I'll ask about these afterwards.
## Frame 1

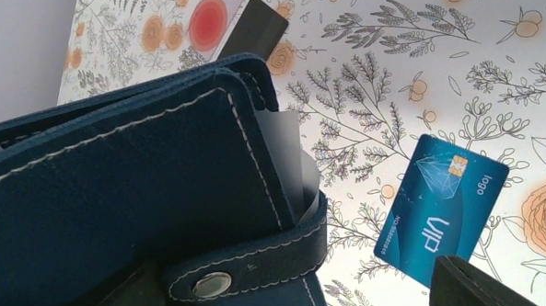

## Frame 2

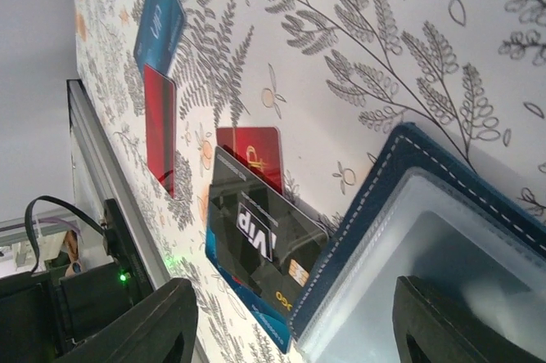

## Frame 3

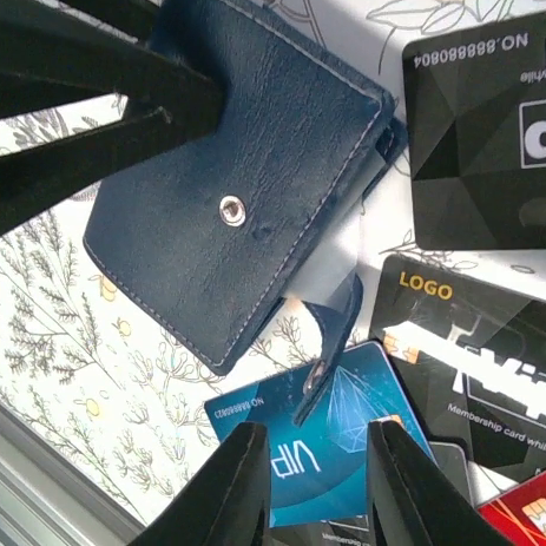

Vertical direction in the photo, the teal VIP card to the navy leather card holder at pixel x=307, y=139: up.
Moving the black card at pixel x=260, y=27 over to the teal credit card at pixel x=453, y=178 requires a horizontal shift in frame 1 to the right.
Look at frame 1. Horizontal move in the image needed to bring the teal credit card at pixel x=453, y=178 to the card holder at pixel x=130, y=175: left.
